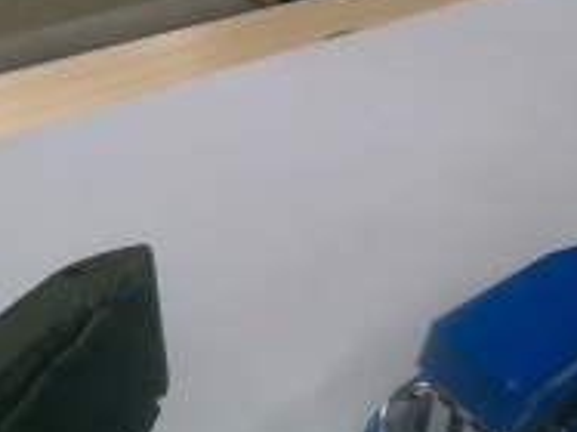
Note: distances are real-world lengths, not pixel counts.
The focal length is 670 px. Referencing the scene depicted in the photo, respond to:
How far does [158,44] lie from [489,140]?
0.707ft

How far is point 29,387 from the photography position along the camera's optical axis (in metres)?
0.07

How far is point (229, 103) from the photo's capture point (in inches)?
12.46

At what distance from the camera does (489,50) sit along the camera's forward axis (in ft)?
1.22

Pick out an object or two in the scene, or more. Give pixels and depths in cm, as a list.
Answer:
- stapler (560,393): 12.7 cm

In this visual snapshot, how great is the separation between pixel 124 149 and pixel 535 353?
20.3cm

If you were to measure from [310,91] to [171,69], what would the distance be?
0.325 ft

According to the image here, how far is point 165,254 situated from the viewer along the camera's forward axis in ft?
0.76

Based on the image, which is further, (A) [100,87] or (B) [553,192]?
(A) [100,87]

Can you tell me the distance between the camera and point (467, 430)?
0.13 metres

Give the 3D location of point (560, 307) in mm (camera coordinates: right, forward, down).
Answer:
(57, 133, 19)

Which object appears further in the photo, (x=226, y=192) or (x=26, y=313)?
(x=226, y=192)

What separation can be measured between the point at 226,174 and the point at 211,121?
41mm

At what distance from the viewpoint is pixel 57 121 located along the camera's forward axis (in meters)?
0.30

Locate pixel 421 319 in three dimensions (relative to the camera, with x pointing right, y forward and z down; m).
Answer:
(0.042, 0.206, 0.033)

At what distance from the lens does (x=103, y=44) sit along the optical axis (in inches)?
56.33

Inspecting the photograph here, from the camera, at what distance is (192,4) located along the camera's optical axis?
1581 mm
